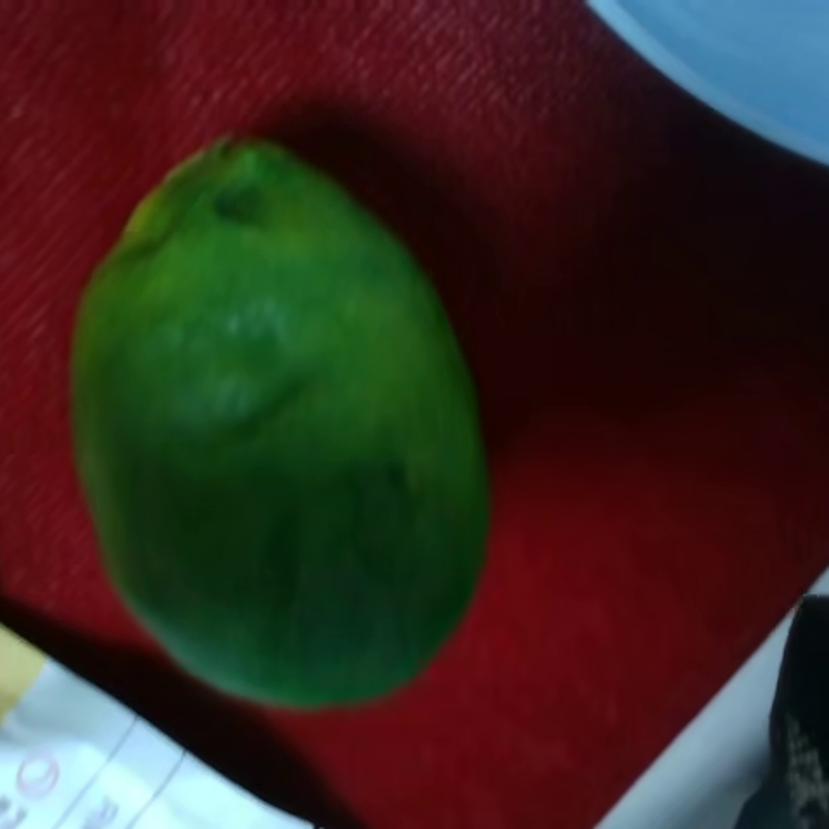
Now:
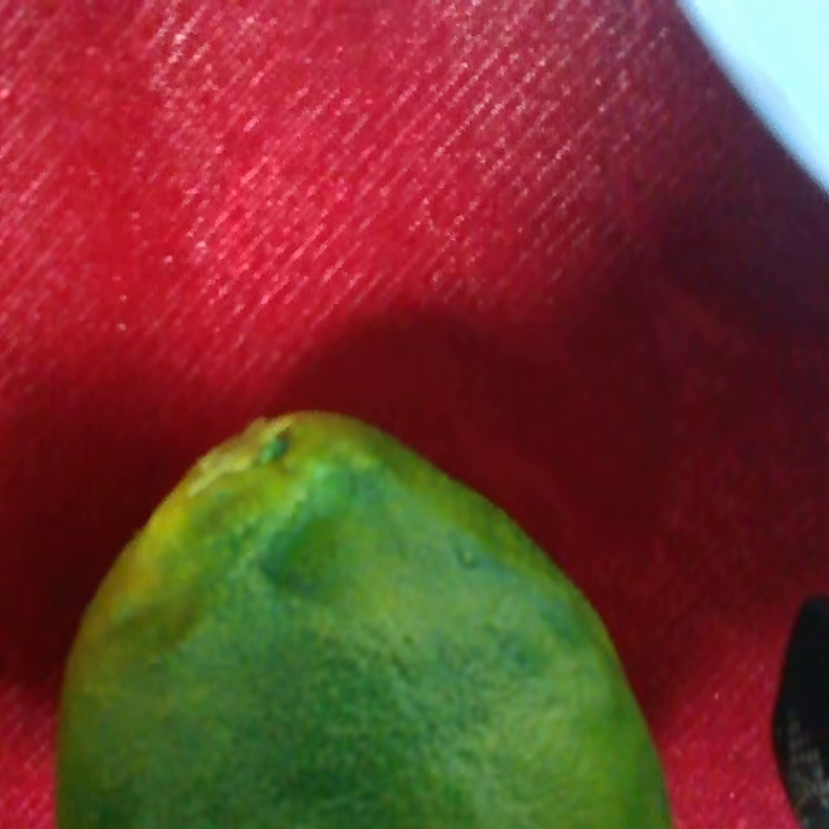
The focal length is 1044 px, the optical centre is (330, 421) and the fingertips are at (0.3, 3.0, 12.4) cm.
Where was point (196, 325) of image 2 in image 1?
[166, 113]
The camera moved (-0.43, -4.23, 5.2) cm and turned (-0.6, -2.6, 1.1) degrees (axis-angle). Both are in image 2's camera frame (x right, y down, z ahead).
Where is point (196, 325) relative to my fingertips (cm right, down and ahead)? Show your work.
Match in image 1: (166, 113)
Lens distortion: small
Corrected for the turn = (166, 113) rotated by (0.6, 2.6, -1.1) degrees = (208, 106)
Shift in y = 106 − 325 = -219 px
Pixels from centre = 106 − 421 = -315 px
Depth = (focal length × move down − pixels from centre × move ahead) ÷ shift = (1044 × (-4.23) − (-315) × 5.2) ÷ (-219) = (-4416.12 − (-1638)) ÷ (-219) = -2778.12 ÷ (-219) = 12.7 cm
Right of the camera = (x − centre x) × depth ÷ focal length = (196 − 330) × 12.7 ÷ 1044 = -1.6 cm
Down from the camera = (y − centre y) × depth ÷ focal length = (325 − 421) × 12.7 ÷ 1044 = -1.2 cm
Offset = (right, down, depth) − fingertips = (-1.6, -1.2, 12.7) − (0.3, 3.0, 12.4) = (-1.9, -4.2, 0.3) cm
If I closed now, would that point be between the fingertips? no
